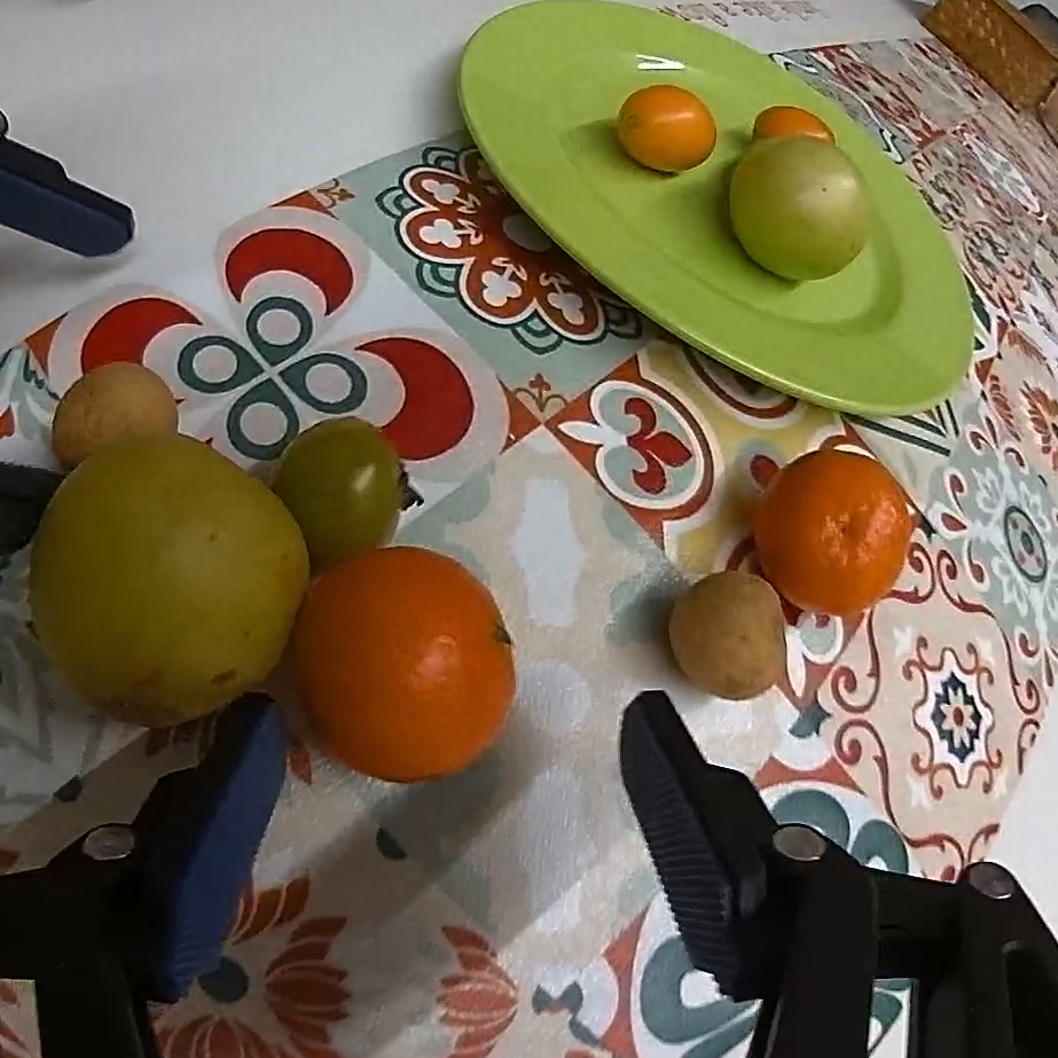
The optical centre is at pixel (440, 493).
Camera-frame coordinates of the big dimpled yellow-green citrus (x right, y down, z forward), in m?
(-0.041, 0.010, 0.097)

